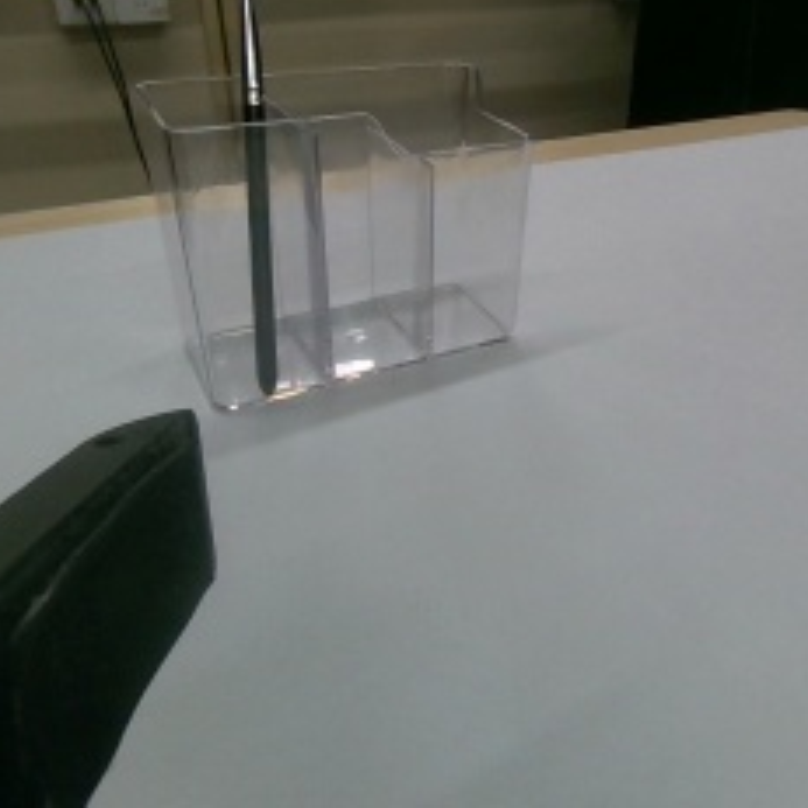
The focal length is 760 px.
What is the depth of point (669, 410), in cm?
28.9
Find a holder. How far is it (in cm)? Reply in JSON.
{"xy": [386, 159], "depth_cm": 25.0}
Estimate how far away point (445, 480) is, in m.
0.251
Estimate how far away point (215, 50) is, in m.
1.346
